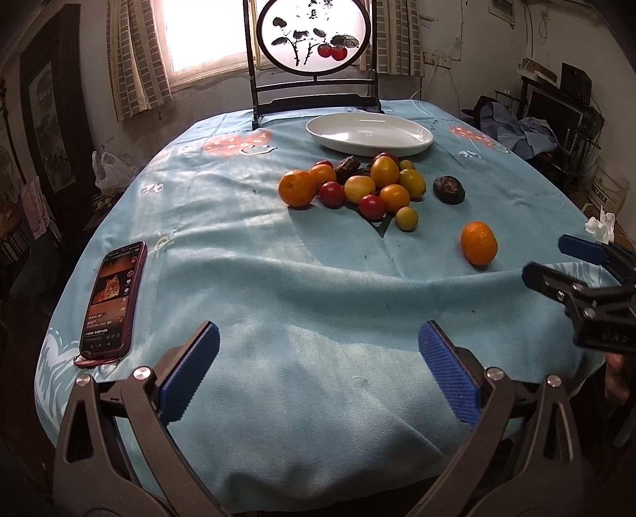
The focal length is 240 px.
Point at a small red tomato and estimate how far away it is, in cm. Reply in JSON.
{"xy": [332, 193], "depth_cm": 28.3}
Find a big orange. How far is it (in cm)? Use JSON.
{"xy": [477, 241], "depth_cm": 19.9}
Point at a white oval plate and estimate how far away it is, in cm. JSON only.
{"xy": [358, 133], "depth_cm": 50.9}
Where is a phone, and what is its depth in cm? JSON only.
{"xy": [115, 306], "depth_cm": 17.5}
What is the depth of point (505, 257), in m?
0.225
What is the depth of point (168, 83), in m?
0.830
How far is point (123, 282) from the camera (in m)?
0.196
